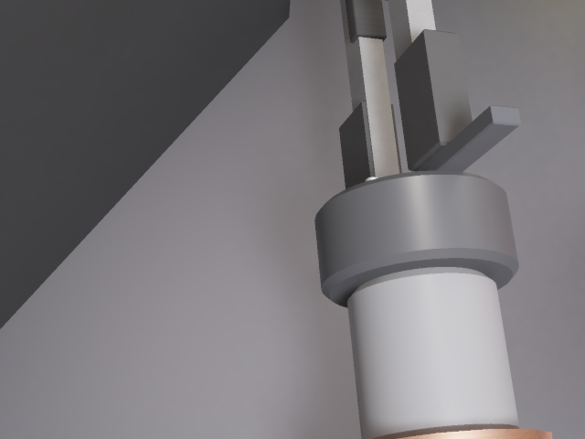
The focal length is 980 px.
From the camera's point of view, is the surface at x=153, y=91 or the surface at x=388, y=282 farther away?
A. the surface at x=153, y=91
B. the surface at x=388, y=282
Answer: A
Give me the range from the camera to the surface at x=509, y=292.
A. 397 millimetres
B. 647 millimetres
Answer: A
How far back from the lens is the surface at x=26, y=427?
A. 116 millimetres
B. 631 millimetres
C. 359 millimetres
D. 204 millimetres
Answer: C
